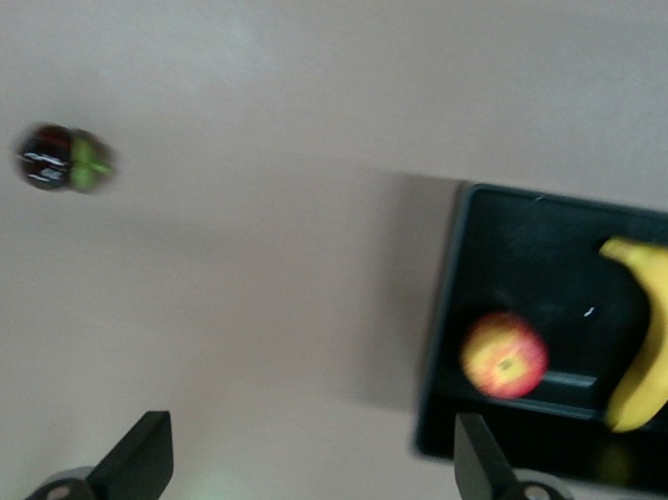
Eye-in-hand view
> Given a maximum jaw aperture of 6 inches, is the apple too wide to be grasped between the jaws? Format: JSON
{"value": false}
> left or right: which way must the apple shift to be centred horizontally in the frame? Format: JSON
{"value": "left"}
